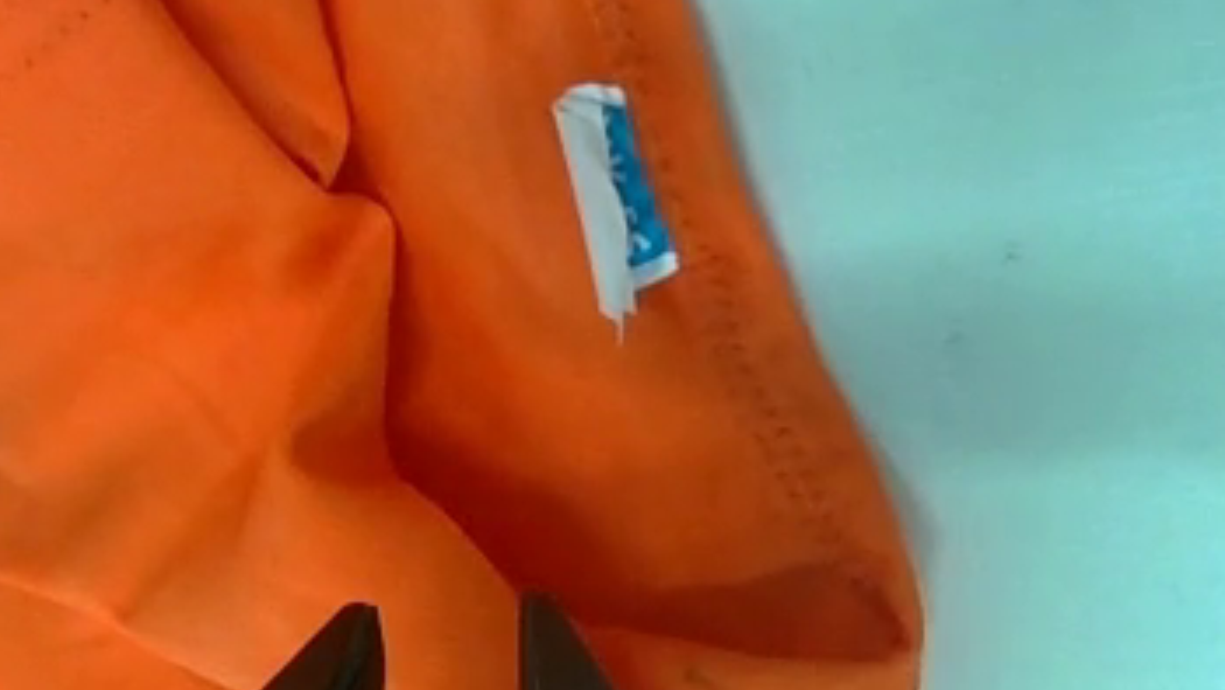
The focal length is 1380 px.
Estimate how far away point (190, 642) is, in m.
0.221
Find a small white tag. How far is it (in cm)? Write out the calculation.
Position in the image: (610, 201)
Edges: (591, 85), (641, 293)
Size in pixels = √((641 - 591)² + (293 - 85)²) = 214 px
Actual size ≈ 2.5 cm
Depth = focal length · actual size / size in pixels = 1380 · 2.5 / 214 = 16.1 cm
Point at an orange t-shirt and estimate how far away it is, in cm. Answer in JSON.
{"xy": [33, 299], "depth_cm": 20.3}
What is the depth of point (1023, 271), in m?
0.148
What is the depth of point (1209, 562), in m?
0.153
